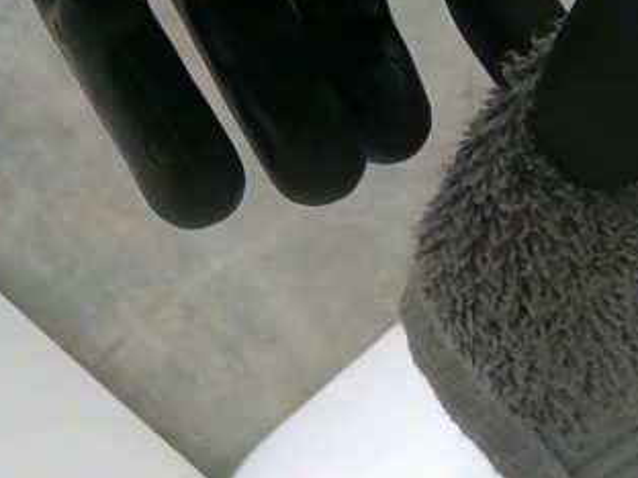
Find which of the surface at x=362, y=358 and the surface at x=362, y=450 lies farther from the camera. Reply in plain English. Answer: The surface at x=362, y=358 lies farther out.
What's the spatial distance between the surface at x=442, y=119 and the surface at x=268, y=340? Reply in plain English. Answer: About 22.0 cm apart.
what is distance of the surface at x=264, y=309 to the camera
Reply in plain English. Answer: Close to 63.8 cm.
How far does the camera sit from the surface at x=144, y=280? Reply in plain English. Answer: It's about 63.0 cm away.
